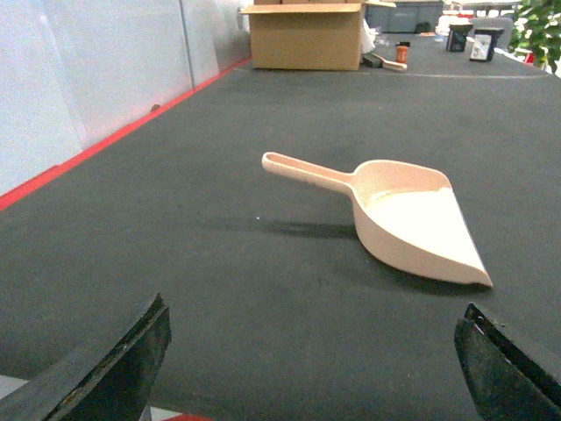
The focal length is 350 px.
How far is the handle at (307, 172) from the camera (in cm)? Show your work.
Physical span ≈ 12.1 cm
Edge pixels: (262, 159), (349, 184)
Span in pixels = √((349 − 262)² + (184 − 159)²) = 91 px
Depth = focal length × physical span / span in pixels = 350 × 12.1 / 91 = 46.5 cm
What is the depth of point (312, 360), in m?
0.325
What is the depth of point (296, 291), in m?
0.397
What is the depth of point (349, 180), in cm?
49.3
